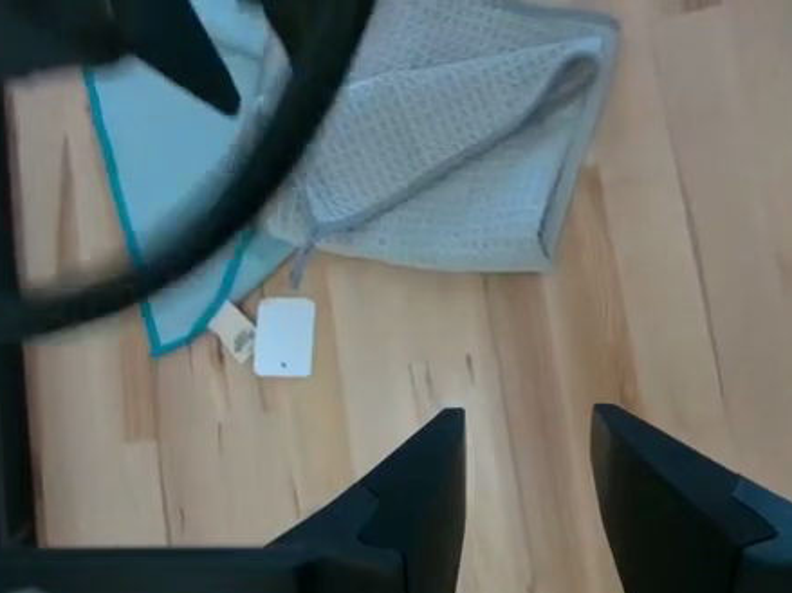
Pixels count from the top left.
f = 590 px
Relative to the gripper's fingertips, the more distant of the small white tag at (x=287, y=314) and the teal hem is the teal hem.
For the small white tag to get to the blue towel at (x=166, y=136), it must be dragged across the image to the left.
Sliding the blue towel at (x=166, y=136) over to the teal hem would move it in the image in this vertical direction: down.
